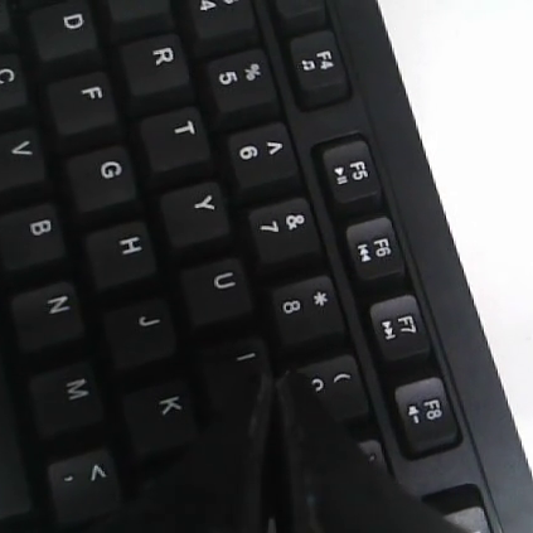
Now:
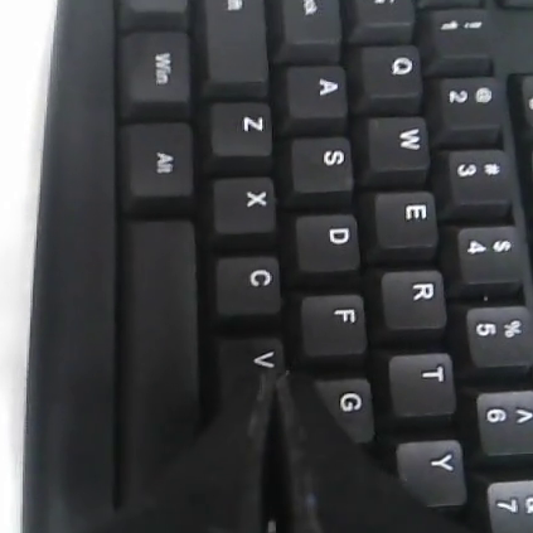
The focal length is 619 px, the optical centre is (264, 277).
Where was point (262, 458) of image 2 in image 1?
on the gripper
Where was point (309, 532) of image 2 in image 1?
on the gripper
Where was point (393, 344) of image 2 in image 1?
[145, 112]
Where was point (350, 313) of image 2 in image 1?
[97, 90]
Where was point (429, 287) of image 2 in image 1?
[168, 52]
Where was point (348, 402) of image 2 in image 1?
[108, 171]
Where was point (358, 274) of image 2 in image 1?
[99, 53]
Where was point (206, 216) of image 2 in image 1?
out of view
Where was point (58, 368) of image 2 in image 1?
out of view
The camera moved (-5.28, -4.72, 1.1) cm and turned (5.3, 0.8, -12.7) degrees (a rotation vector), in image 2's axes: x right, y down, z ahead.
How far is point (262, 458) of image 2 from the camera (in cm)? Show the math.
Same point in image 1: it moves with the camera, so can't triangulate
Depth by eye ≈ 8.6 cm
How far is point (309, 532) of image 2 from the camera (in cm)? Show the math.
Same point in image 1: it moves with the camera, so can't triangulate
Depth by eye ≈ 6.4 cm
